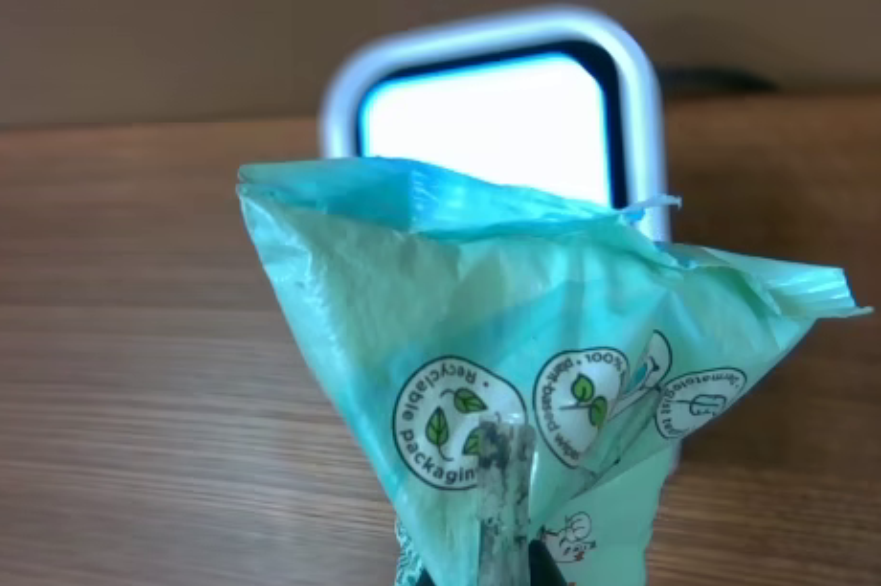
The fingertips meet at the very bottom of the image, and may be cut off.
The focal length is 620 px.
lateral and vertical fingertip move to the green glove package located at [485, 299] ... left 0.1 cm / up 4.2 cm
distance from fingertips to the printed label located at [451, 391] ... 3.3 cm
